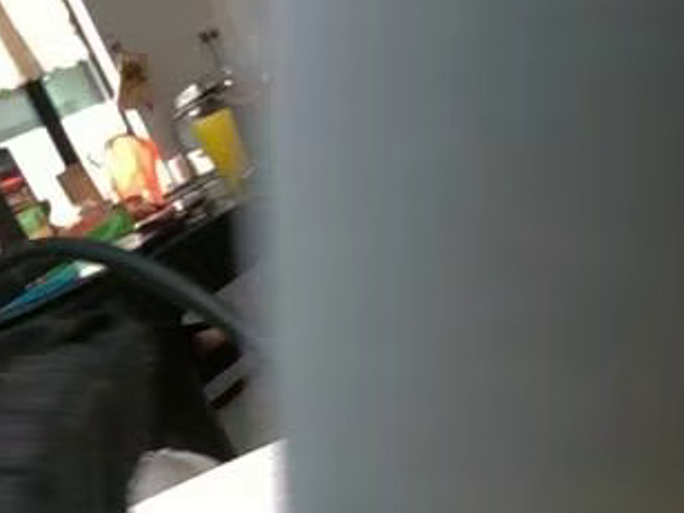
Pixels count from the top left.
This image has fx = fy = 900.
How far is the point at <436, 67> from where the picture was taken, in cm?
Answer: It's about 9.1 centimeters away.
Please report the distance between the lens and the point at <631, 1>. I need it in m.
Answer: Approximately 0.084 meters.
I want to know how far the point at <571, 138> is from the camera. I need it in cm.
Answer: It's about 8.8 centimeters away.
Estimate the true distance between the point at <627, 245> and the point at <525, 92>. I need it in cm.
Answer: My estimate is 1.8 centimeters.
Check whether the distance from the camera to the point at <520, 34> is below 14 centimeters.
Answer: Yep
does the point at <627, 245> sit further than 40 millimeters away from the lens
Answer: Yep
